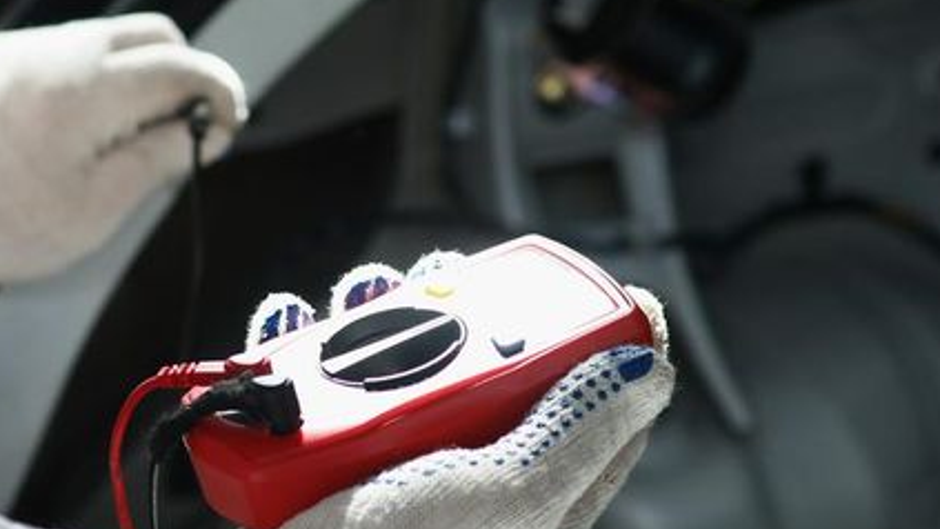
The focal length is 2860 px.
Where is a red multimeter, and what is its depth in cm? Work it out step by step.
Pixel: (416, 378)
Edge pixels: (201, 485), (612, 278)
Apparent span = sqrt((612 - 201)^2 + (485 - 278)^2) = 460 px
Actual span ≈ 14.4 cm
Distance = focal length * actual span / apparent span = 2860 * 14.4 / 460 = 89.5 cm
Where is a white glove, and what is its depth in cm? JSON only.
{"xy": [452, 518], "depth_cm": 88.4}
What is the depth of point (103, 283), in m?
1.213
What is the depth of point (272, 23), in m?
1.178
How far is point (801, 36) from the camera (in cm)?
151.2
